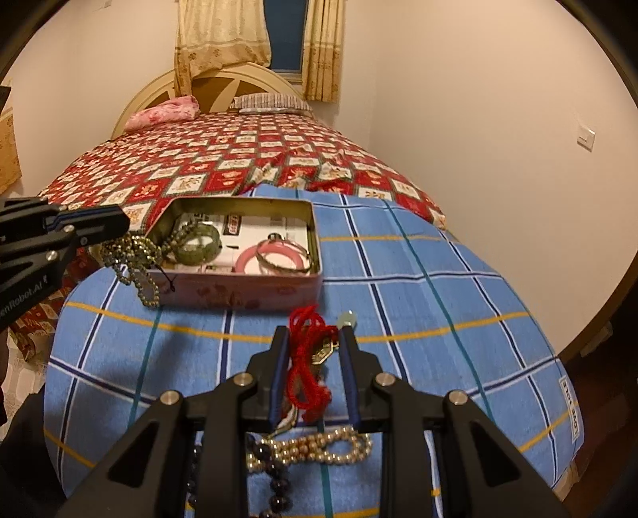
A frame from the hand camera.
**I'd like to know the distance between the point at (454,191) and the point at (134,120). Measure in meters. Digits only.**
2.32

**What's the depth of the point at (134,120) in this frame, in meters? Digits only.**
1.20

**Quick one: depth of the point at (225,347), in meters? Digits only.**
0.20

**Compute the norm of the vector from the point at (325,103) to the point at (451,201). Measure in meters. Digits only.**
1.51

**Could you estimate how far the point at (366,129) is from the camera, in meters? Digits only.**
2.18

